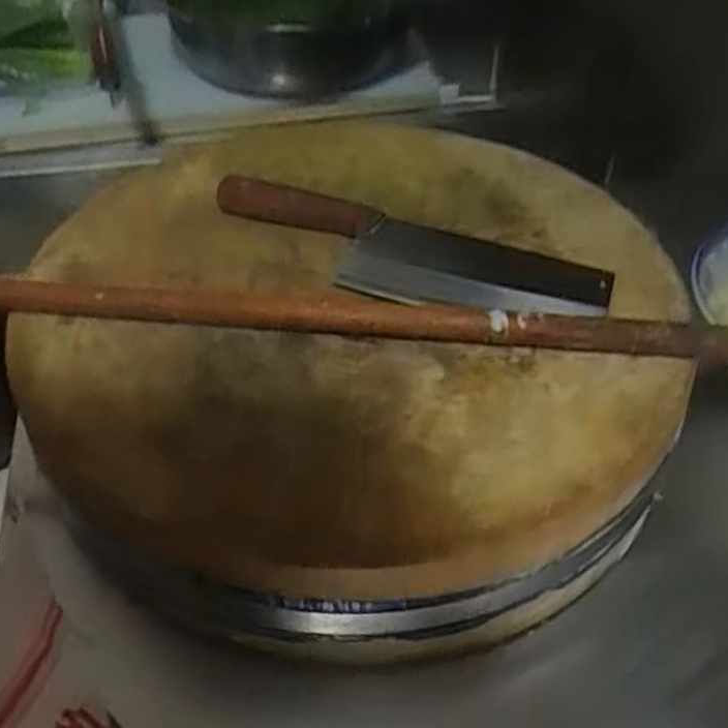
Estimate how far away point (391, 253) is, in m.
0.584
